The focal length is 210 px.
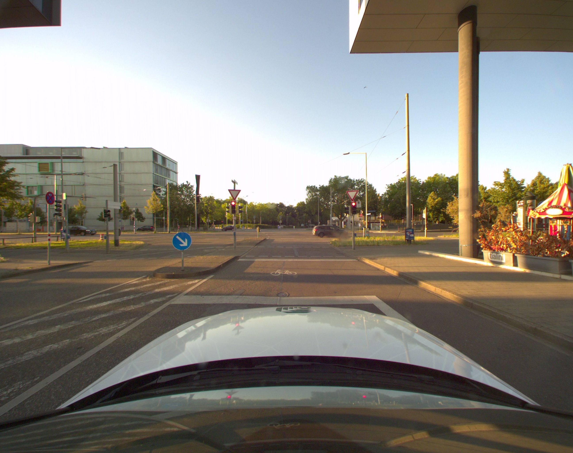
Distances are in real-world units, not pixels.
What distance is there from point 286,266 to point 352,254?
517 centimetres

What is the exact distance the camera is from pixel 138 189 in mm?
68627

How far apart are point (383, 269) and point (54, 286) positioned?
33.6ft

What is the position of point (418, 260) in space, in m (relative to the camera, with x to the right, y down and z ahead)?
(5.21, 1.42, 8.72)

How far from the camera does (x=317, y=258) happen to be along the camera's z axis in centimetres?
1067

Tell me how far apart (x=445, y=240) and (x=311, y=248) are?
40.1 feet

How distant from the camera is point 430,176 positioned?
65.7 metres

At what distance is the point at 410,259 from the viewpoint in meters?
9.05

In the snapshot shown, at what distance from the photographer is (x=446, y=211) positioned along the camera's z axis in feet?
34.0

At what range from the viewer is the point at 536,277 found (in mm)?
5556

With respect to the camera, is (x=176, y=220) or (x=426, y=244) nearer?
(x=426, y=244)

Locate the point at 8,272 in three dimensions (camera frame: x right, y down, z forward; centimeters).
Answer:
(-1050, 173, 799)

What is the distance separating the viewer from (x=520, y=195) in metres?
21.5

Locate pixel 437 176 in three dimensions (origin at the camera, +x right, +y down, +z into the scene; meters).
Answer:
(46.31, -15.08, 67.49)

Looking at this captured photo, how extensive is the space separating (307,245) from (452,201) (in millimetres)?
9597

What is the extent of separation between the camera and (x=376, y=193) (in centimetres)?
5946

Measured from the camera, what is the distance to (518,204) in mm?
24864

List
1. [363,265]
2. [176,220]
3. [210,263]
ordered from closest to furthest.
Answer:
[210,263], [363,265], [176,220]

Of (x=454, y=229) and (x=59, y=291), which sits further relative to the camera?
(x=454, y=229)

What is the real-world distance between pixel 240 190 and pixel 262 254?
4.95m

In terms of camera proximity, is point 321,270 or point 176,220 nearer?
point 321,270

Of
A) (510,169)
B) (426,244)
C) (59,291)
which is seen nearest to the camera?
(59,291)

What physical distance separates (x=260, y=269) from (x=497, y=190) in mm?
28607
